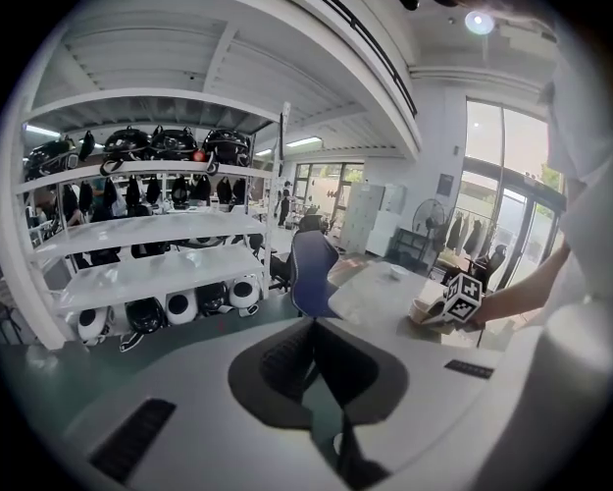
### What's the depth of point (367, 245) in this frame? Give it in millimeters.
About 3541 millimeters

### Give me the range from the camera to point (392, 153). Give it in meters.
About 3.071 meters

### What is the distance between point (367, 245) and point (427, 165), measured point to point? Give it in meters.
About 2.431 meters

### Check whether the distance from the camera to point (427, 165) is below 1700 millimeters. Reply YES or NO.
NO

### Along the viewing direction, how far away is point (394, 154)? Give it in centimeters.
About 304.2 centimeters

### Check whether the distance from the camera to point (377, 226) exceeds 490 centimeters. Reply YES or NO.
NO

